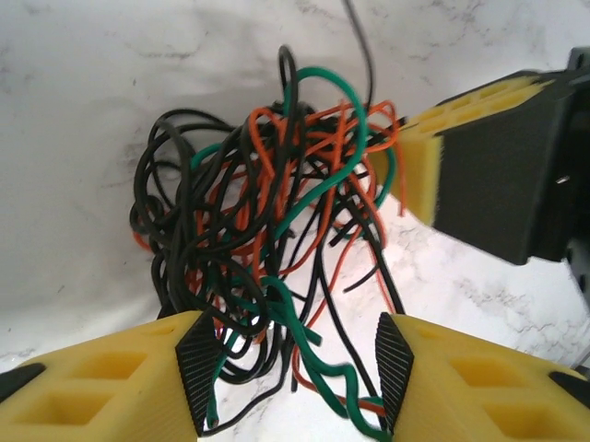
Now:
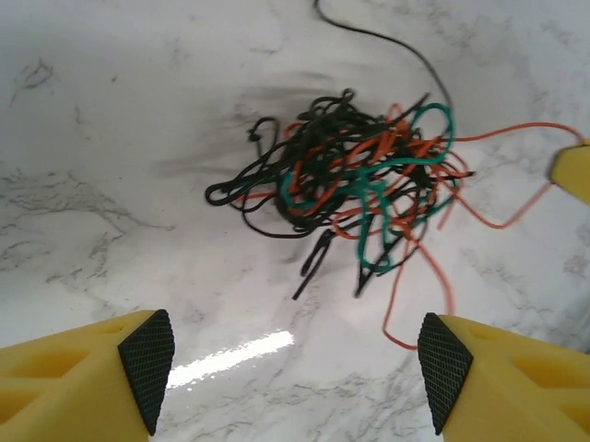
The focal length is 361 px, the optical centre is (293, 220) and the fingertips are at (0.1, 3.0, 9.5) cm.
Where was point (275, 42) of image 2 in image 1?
[190, 42]
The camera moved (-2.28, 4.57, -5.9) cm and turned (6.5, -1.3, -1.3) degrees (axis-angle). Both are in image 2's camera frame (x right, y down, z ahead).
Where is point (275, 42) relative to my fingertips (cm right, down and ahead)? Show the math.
Match in image 1: (190, 42)
Lens distortion: small
With the camera's turn undone = (190, 42) rotated by (-6.5, 1.3, 1.3) degrees = (207, 89)
Shift in x = 207 - 275 = -68 px
Pixels from centre = 207 - 293 = -86 px
Depth = (focal length * move right - pixels from centre * move ahead) / shift = (361 * (-2.28) - (-86) * (-5.9)) / (-68) = (-823.08 - 507.4) / (-68) = -1330.48 / (-68) = 19.6 cm
Right of the camera = (x - centre x) * depth / focal length = (275 - 293) * 19.6 / 361 = -1.0 cm
Down from the camera = (y - centre y) * depth / focal length = (42 - 220) * 19.6 / 361 = -9.7 cm
From the fingertips = (right, down, depth) - fingertips = (-1.0, -9.7, 19.6) - (0.1, 3.0, 9.5) = (-1.1, -12.7, 10.1) cm
Is that point where the fingertips would close? no
